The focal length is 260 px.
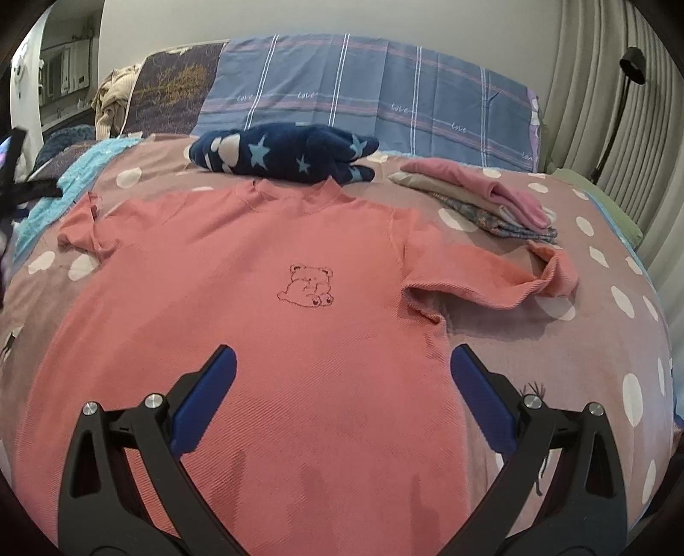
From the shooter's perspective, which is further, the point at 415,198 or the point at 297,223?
the point at 415,198

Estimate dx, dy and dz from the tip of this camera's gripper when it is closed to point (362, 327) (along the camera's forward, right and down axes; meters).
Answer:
(0.085, 0.015, 0.008)

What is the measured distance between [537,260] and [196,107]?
1.210 m

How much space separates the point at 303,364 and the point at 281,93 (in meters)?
1.006

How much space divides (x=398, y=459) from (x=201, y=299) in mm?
204

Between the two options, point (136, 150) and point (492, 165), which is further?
point (492, 165)

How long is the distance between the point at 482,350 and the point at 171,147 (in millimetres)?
801

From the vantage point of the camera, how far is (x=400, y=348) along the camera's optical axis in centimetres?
20.0

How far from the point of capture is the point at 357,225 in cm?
32.3

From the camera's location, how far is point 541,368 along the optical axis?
18.8 cm

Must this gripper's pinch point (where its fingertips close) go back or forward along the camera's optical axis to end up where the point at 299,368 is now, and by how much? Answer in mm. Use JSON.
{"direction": "forward", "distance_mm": 51}

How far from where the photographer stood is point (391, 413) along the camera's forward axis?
0.160 meters

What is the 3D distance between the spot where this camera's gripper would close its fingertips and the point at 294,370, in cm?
7.0

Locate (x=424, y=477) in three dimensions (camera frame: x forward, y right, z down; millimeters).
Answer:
(124, 52, 130)

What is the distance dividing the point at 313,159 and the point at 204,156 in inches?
10.63

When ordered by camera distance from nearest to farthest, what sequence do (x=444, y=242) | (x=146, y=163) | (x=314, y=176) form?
(x=444, y=242), (x=314, y=176), (x=146, y=163)

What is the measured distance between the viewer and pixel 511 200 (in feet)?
0.995

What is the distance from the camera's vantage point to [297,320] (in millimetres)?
213

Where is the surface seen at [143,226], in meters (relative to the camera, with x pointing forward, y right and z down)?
(0.276, -0.267, -0.062)

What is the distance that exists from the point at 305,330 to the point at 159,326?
0.128m

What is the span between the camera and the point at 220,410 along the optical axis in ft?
0.479

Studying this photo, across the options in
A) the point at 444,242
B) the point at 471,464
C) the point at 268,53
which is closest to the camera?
the point at 471,464

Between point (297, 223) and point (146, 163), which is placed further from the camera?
point (146, 163)

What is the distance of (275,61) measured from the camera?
79.1cm

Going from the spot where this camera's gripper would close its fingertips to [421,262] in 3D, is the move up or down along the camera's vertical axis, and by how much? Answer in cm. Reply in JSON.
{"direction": "up", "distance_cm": 4.7}

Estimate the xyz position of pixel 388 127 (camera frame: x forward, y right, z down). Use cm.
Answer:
(83.9, 16.5, -52.5)

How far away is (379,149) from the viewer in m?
0.836
